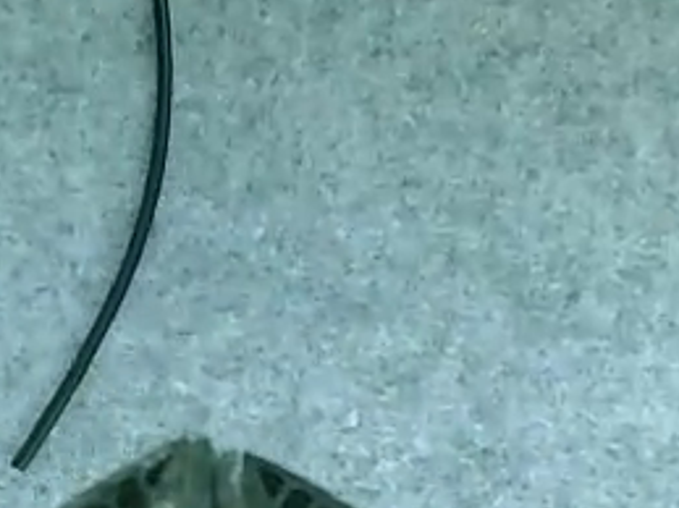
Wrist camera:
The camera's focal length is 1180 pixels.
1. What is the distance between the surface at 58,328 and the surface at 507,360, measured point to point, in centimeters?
10.5 cm.
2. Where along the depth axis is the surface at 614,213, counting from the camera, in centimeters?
28.5 cm.
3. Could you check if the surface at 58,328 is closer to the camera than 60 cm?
Yes.
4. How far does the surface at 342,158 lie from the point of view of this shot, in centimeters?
27.8 cm.
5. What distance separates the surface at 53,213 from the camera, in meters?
0.271 m.
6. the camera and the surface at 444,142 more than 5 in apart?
Yes.
